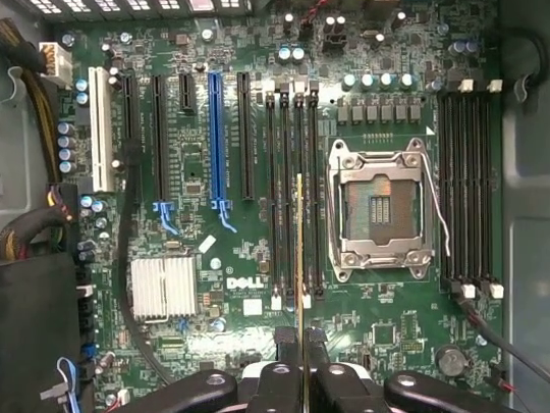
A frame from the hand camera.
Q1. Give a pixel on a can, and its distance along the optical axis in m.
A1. Not in the image

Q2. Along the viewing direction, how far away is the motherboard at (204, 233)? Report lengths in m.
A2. 0.292

